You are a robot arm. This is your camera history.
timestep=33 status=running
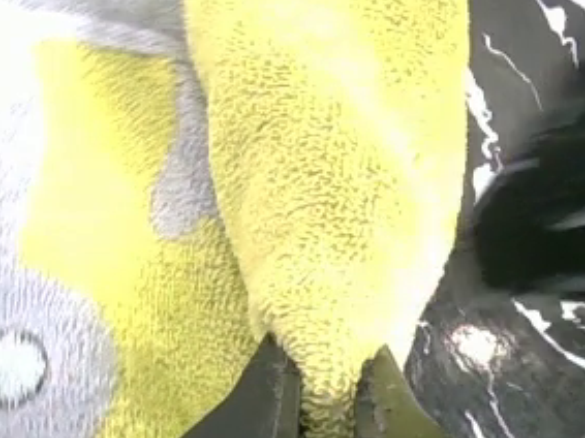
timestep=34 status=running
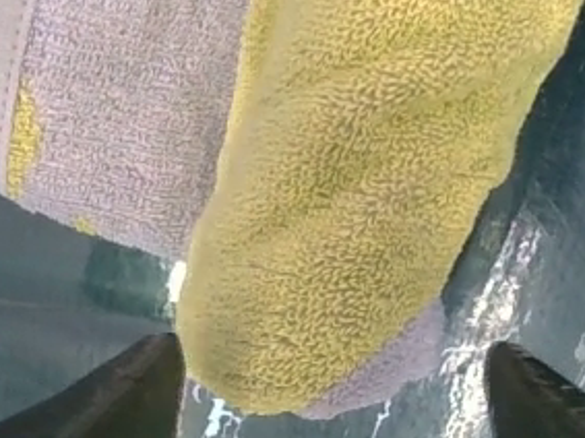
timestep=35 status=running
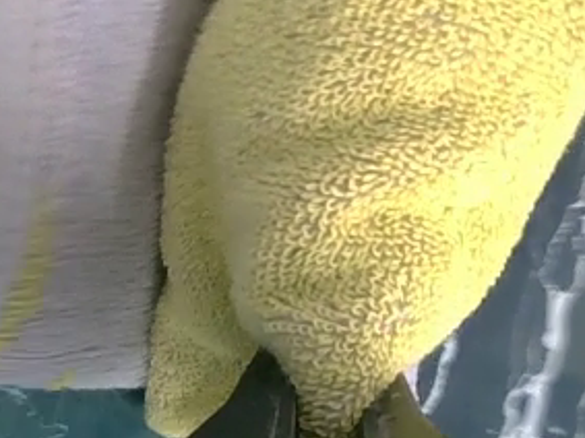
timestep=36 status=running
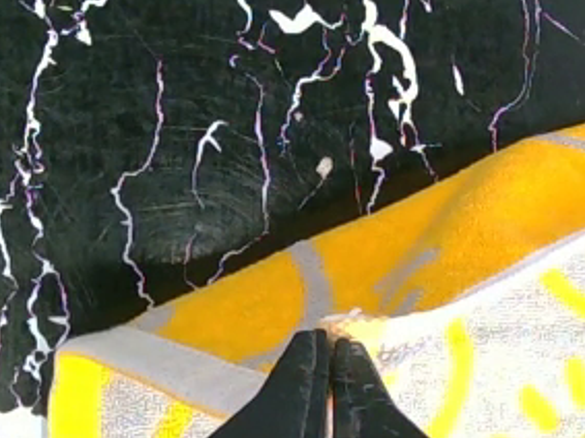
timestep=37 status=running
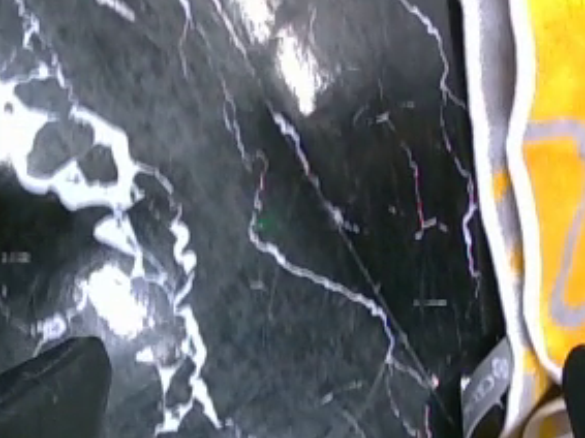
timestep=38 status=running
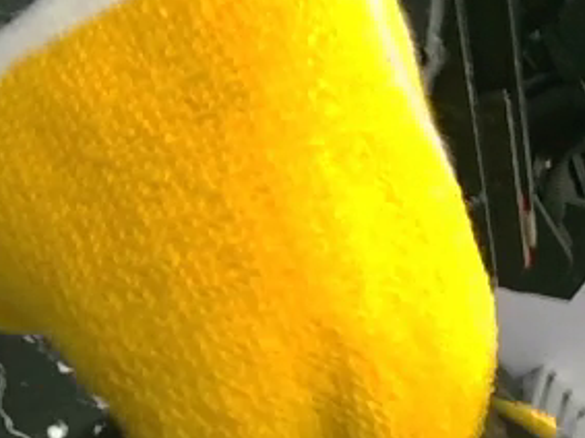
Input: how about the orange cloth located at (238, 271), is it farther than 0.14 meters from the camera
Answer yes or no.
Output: no
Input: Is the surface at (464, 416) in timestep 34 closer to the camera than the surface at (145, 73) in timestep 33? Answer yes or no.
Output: no
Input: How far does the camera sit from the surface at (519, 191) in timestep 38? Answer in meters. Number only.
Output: 0.216
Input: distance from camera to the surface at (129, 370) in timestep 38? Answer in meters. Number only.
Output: 0.086
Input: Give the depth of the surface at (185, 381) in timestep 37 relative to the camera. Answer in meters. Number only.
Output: 0.217
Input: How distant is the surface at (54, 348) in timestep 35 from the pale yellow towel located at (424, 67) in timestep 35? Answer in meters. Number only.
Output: 0.076
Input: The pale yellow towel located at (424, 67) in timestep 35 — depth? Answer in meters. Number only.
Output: 0.109
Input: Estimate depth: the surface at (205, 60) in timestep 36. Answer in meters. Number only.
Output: 0.254
